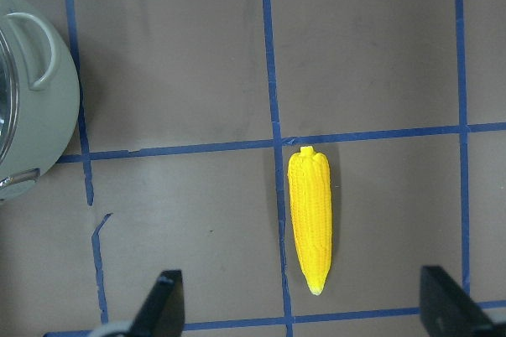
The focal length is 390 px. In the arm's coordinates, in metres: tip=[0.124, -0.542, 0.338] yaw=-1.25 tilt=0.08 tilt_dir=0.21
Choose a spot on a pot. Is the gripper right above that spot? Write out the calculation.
Pot: at (39, 94)
Going straight down, the gripper lands at: (280, 174)
Gap right in the image ≈ -0.236 m
Gap up in the image ≈ 0.099 m
Image right, in the arm's axes = (cos(yaw), sin(yaw)) = (cos(-1.25), sin(-1.25)) = (0.315, -0.949)
Image up, in the arm's axes = (-sin(yaw), cos(yaw)) = (0.949, 0.315)
Move = gap right · image right + gap up · image up = -0.236 · (0.315, -0.949) + 0.099 · (0.949, 0.315) = (0.020, 0.255) m
New position = tip + move = (0.124, -0.542) + (0.020, 0.255) = (0.144, -0.287) m
Distance to move = √(0.020² + 0.255²) = 0.256 m
Lined up (within 0.02 m)? 0.256 ≥ 0.02, so no
